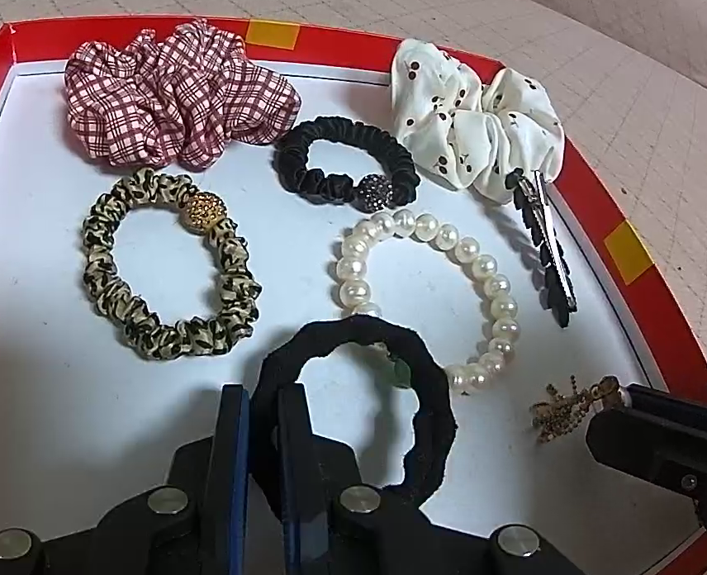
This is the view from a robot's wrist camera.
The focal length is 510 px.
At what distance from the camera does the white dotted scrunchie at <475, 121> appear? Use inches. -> 8.2
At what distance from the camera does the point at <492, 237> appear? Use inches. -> 8.1
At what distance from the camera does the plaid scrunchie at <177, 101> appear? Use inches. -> 6.1
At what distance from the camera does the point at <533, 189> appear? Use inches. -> 8.0
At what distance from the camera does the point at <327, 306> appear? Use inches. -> 6.1
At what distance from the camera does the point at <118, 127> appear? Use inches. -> 5.9
